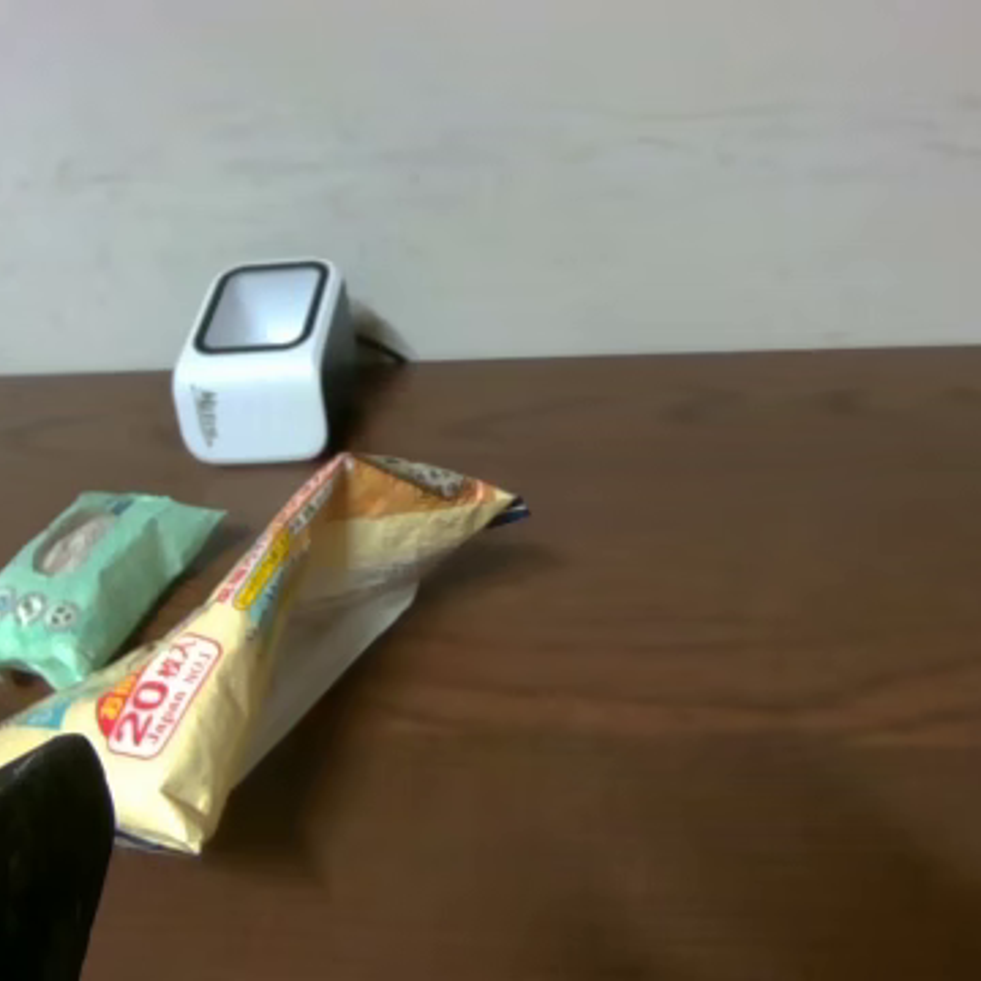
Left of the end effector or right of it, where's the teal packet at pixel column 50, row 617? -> Confirmed: left.
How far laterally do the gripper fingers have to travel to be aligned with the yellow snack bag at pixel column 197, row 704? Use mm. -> 98mm to the left to line up with the yellow snack bag at pixel column 197, row 704.
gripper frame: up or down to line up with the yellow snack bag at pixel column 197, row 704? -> For pointing at the yellow snack bag at pixel column 197, row 704, the required vertical shift in the tool frame is down.
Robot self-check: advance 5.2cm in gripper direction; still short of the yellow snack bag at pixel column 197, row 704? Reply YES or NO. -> YES
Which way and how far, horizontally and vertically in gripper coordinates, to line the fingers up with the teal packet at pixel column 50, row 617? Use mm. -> Aligning the claw with the teal packet at pixel column 50, row 617 in gripper coordinates takes 201mm to the left and 125mm down.
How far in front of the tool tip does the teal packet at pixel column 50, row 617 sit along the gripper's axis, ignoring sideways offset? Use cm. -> About 22.9cm along the axis.
